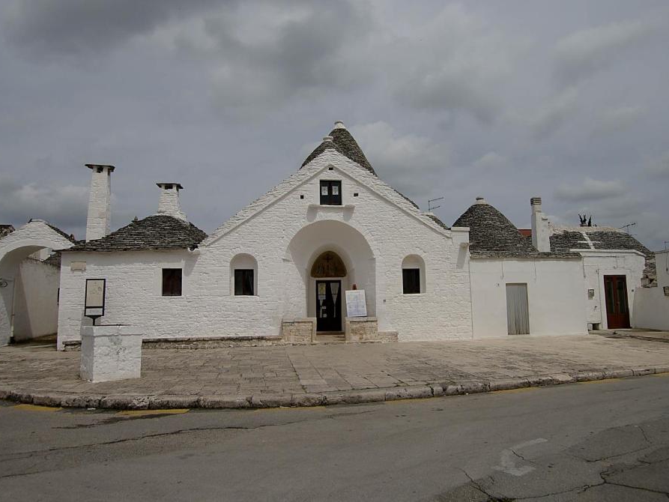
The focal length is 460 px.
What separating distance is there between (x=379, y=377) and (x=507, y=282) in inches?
427

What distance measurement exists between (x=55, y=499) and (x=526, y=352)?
11.5m

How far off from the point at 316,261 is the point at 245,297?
12.9ft

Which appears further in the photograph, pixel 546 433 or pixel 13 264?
pixel 13 264

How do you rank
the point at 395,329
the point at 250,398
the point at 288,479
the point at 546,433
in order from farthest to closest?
the point at 395,329 > the point at 250,398 > the point at 546,433 > the point at 288,479

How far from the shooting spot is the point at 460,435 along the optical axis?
5.22 meters

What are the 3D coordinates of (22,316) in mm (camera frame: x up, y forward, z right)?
(-2757, 19633, -13119)

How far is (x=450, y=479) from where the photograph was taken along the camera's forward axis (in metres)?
3.93

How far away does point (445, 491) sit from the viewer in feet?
12.1

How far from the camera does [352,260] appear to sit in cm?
1792

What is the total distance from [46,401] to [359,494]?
20.1 feet

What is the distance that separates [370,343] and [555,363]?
6.65m

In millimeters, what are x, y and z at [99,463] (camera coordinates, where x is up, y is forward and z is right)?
(-2118, 4630, -2342)

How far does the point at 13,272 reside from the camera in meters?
18.1

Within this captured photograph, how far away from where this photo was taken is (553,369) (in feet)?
31.1

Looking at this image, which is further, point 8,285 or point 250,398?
point 8,285

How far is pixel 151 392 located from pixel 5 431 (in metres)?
1.97

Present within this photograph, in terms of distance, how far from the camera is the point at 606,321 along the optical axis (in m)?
21.3

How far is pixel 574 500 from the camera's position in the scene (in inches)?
137

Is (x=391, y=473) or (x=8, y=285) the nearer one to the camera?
(x=391, y=473)

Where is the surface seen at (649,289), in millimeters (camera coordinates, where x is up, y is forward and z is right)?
(-1774, 20485, 14476)

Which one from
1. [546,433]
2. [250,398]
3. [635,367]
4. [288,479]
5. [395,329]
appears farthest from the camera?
[395,329]

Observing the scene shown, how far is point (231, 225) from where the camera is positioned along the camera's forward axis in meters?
16.2
